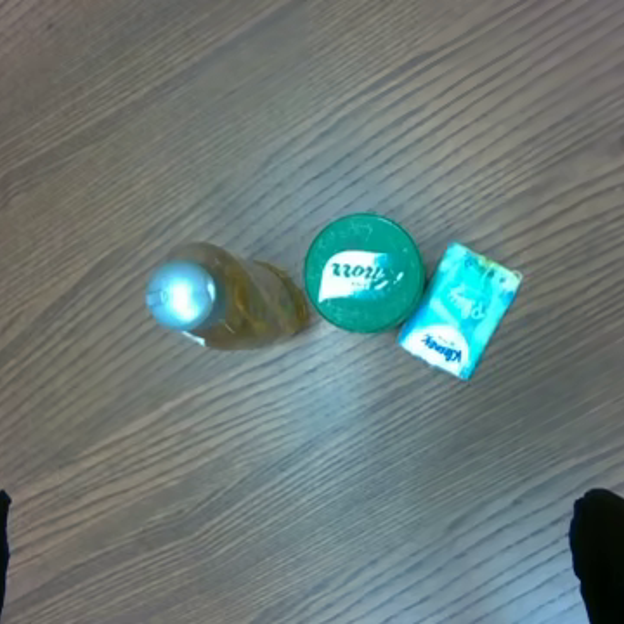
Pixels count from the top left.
<question>The yellow bottle is fixed in place; which horizontal direction should the green-lidded jar be shifted to reach it?</question>
<answer>left</answer>
<question>Is the green-lidded jar too wide to fit between gripper fingers opened all the way to 4.3 cm? (yes/no)</question>
<answer>Yes</answer>
<question>Which horizontal direction in the frame leads the teal packet to the yellow bottle?</question>
<answer>left</answer>
